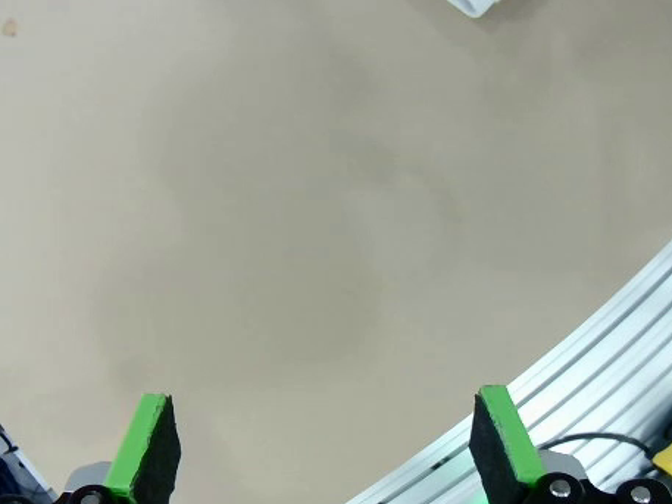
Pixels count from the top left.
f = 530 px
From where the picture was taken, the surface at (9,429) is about 412 millimetres away.
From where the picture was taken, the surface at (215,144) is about 375 millimetres away.
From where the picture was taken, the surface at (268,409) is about 388 millimetres away.
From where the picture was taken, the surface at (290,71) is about 366 millimetres away.
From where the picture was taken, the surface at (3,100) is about 387 millimetres away.
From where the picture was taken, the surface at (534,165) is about 358 millimetres away.
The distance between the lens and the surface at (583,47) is 347 millimetres.
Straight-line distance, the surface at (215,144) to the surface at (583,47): 281 millimetres.
